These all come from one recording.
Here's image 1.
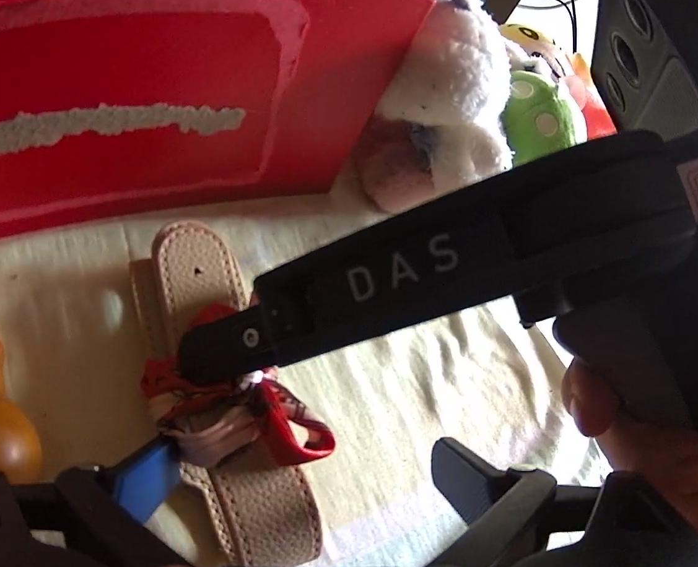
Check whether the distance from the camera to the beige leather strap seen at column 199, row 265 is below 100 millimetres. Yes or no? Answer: No
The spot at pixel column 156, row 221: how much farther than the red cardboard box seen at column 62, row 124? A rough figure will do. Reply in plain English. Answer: 66 millimetres farther.
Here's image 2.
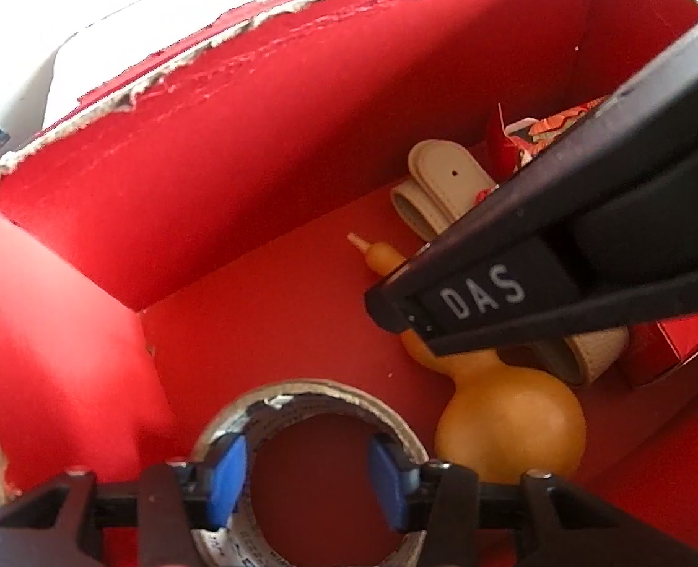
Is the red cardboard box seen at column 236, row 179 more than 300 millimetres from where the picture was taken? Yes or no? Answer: No
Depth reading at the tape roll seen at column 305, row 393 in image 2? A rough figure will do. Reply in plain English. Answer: Approximately 141 millimetres.
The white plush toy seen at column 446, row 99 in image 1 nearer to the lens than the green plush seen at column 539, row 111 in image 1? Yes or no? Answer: Yes
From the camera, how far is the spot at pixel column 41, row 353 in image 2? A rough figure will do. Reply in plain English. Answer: It's roughly 124 millimetres from the lens.
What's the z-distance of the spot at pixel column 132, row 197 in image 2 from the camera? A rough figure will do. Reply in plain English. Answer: It's about 168 millimetres away.
